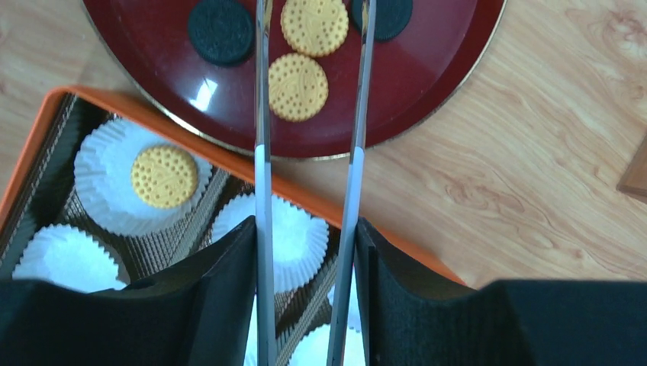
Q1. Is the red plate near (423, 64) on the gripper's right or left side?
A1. right

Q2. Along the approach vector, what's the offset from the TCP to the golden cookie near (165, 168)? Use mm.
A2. 82

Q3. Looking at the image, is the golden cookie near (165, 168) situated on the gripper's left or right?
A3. left

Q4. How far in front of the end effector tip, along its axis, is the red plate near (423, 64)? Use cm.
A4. 16.1

